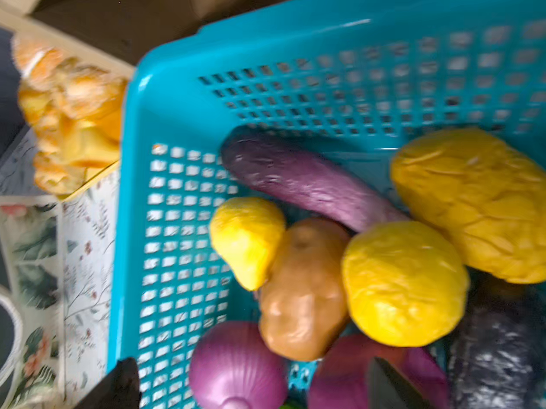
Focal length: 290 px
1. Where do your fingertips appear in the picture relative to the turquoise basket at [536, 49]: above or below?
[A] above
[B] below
[B]
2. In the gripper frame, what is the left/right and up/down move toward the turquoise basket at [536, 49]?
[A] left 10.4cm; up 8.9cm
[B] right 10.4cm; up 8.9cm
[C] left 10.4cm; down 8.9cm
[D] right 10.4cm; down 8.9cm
[B]
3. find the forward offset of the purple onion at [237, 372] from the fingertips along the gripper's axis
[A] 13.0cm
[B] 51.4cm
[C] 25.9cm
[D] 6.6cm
[D]
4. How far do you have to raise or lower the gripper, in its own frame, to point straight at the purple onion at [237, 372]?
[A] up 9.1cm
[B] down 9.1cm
[B]
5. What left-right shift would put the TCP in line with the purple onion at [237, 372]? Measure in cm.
left 1.1cm
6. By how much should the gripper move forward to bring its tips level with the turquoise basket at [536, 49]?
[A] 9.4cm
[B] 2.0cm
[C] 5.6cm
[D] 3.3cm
[C]
